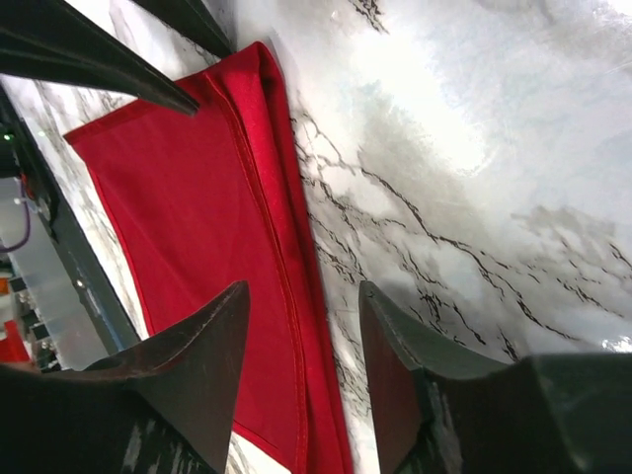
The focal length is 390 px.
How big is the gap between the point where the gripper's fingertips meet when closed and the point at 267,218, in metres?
0.044

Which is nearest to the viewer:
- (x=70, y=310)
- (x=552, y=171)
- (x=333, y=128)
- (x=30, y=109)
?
(x=552, y=171)

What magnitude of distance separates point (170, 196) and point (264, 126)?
11.2 centimetres

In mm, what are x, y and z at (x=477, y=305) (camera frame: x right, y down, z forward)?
(52, 22, 128)

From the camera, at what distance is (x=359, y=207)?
0.149 meters

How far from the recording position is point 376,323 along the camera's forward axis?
0.333ft

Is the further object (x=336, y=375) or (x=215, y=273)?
(x=215, y=273)

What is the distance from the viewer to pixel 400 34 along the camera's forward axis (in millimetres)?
118

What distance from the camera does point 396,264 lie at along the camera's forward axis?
0.145 m

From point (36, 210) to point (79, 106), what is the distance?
0.301 meters

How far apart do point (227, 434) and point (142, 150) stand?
192 mm

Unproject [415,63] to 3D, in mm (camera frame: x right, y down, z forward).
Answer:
(29, -53, 117)

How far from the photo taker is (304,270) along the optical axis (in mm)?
175

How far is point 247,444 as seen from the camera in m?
0.291

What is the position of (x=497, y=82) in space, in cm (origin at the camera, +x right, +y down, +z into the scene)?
(4.8, -4.2, 10.4)

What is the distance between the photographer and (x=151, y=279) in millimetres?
311

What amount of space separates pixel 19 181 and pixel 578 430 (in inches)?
26.46

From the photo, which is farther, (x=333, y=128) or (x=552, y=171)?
(x=333, y=128)

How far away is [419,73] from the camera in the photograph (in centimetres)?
11.8

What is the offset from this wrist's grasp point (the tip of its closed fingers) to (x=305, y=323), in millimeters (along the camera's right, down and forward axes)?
(0, 20, 35)

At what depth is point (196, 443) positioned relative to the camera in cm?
8.3

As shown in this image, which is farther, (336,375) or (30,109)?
(30,109)

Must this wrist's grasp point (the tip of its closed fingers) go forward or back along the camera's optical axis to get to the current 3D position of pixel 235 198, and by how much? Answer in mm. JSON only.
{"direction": "forward", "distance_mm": 48}

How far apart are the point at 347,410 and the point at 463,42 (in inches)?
6.56

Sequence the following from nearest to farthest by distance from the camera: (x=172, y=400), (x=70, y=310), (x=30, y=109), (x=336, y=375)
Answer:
(x=172, y=400), (x=336, y=375), (x=30, y=109), (x=70, y=310)

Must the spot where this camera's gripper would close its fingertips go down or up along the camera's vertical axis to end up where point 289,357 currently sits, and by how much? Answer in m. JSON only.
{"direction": "down", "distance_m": 0.045}

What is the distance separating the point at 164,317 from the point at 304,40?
0.840ft
